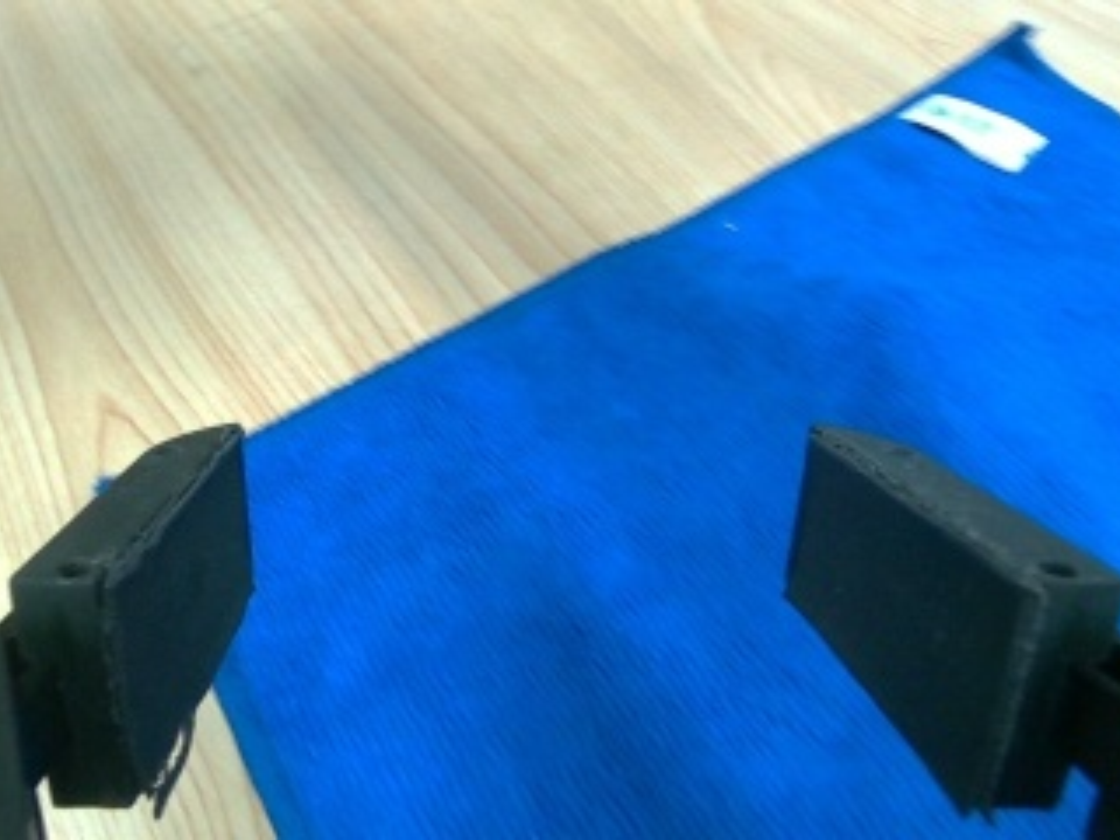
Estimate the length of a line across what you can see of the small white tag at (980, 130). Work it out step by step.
Actual size: about 3.5 cm
Endpoints: (922, 101), (1032, 156)
Apparent size = sqrt((1032 - 922)^2 + (156 - 101)^2) = 123 px
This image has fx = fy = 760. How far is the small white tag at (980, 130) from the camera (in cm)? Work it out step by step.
Distance = focal length * actual size / apparent size = 760 * 3.5 / 123 = 21.6 cm
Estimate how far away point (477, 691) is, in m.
0.144
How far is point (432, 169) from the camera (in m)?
0.224
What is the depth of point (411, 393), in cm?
17.9
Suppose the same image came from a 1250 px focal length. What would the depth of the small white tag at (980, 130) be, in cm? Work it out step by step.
Distance = focal length * actual size / apparent size = 1250 * 3.5 / 123 = 35.6 cm
